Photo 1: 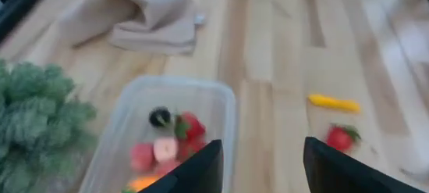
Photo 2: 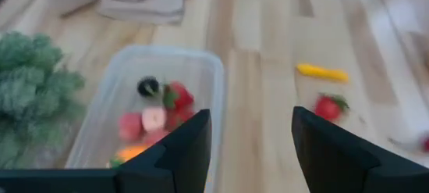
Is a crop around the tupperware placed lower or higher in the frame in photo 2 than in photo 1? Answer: higher
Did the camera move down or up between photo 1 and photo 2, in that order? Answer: down
